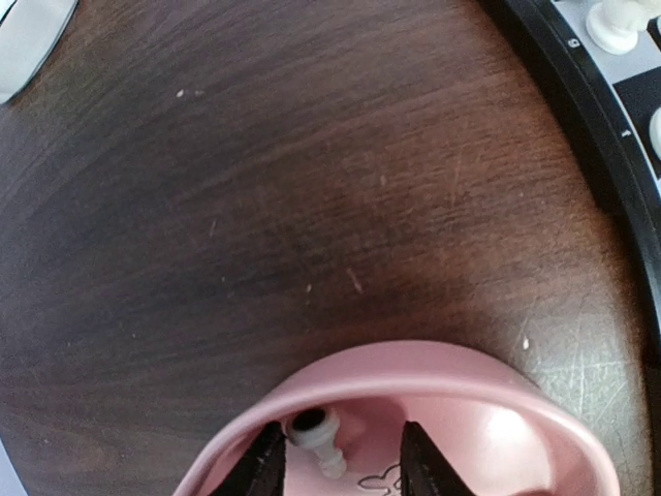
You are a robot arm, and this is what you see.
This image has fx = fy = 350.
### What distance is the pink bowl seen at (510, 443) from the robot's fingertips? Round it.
It measures 2 in.

